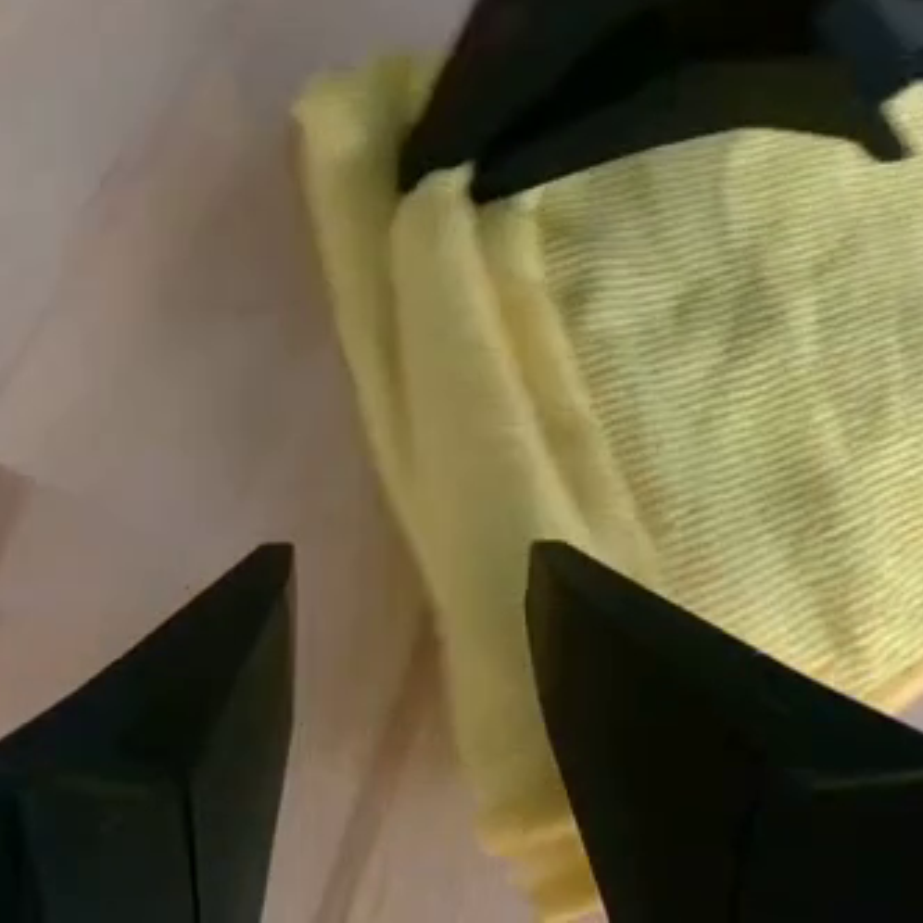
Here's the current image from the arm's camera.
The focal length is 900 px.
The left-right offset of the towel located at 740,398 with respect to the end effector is 73 mm to the right.
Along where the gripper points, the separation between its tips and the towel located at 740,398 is 77 mm.
